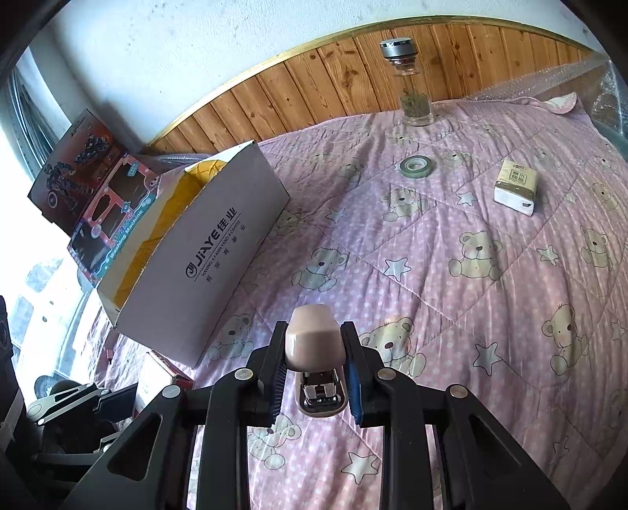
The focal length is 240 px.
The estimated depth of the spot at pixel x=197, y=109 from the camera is 59 centimetres.
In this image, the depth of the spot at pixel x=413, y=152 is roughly 34 centimetres.
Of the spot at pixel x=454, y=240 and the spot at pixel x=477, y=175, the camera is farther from the spot at pixel x=477, y=175.
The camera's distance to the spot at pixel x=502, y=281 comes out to 17 centimetres.
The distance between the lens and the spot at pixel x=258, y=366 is 9 centimetres.
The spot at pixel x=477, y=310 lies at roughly 17 centimetres from the camera.
